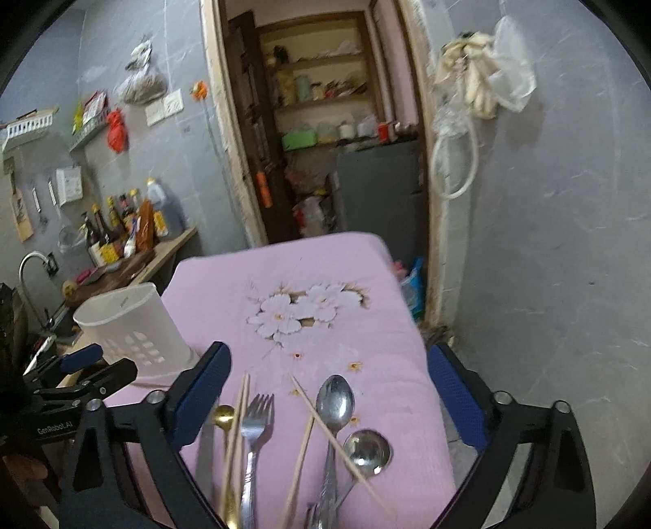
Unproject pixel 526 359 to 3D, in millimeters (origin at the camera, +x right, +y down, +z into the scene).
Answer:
(590, 251, 535)

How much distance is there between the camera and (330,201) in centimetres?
186.1

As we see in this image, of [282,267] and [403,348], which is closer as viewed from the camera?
[403,348]

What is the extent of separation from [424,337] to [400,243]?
0.528 meters

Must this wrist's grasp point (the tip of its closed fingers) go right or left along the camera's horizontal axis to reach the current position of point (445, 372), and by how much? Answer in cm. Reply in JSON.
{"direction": "right", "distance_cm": 4.9}

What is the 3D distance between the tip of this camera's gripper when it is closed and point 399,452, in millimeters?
141

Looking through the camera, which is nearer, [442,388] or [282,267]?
[442,388]

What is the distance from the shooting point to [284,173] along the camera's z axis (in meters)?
1.667

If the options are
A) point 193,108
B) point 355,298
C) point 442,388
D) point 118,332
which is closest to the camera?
point 442,388

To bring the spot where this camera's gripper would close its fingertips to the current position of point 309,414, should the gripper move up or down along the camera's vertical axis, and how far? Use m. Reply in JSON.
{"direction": "down", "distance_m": 0.103}

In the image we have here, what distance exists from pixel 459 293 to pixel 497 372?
1.412ft

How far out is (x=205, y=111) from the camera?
656 millimetres

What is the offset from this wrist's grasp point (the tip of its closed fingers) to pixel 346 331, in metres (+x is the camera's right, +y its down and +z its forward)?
(0.024, 0.037, 0.186)

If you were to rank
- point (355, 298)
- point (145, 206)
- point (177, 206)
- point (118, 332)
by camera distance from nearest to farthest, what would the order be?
point (118, 332), point (355, 298), point (145, 206), point (177, 206)

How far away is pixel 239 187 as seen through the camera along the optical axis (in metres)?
0.821

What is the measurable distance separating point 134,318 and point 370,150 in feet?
3.780

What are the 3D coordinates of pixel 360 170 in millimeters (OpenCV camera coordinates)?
(158, -500, 1125)

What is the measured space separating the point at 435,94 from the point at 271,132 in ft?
3.860

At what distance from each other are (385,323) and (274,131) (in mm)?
1660

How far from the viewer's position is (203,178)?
2.579 ft

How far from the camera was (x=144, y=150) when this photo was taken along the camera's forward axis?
69.2 centimetres

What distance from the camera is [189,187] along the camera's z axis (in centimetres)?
79.6

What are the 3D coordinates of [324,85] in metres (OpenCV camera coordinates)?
(-0.021, -1.565, 1.639)

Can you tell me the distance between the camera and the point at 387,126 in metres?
1.122

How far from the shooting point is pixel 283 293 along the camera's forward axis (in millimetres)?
418

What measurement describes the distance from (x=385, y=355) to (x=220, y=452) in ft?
0.692

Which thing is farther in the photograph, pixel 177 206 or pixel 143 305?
pixel 177 206
